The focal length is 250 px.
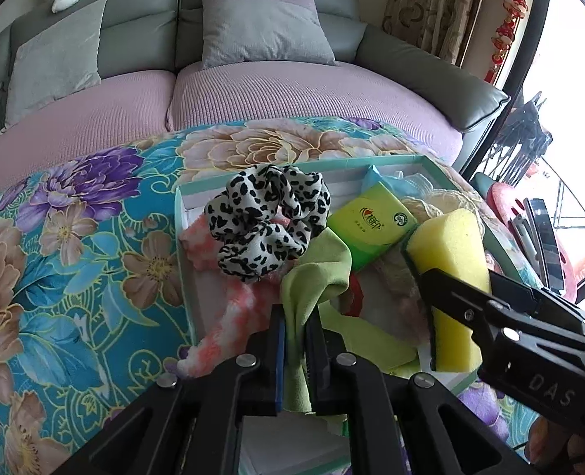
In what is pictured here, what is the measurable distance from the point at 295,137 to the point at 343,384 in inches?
12.39

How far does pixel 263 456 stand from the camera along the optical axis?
0.365ft

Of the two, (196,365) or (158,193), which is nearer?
(196,365)

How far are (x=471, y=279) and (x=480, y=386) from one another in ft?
0.399

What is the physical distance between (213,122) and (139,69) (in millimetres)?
561

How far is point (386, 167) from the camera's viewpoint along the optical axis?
268mm

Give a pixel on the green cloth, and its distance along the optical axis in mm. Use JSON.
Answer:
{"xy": [318, 276], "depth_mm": 114}

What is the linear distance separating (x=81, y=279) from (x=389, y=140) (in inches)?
17.02

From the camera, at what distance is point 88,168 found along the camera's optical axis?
241 mm

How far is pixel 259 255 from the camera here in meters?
0.125

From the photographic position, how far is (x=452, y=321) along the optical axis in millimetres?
113

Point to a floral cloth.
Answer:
(66, 252)

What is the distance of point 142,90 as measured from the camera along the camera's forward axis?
1.453 ft

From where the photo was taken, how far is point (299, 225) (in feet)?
0.463

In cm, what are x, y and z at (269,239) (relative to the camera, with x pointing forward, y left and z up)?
(12.8, 1.1, -0.1)

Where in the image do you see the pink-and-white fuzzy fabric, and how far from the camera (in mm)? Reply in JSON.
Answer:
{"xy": [231, 318], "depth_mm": 132}

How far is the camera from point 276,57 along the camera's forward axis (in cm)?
59.0

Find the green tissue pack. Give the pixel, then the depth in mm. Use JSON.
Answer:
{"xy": [371, 223], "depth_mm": 181}

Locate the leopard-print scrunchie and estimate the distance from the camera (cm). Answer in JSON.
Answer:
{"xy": [268, 223], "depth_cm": 13.1}

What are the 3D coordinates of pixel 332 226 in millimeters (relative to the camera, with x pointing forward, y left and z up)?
(187, -30, 8)

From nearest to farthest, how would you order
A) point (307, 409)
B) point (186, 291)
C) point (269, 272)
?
point (307, 409)
point (269, 272)
point (186, 291)

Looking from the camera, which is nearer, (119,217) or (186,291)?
(186,291)
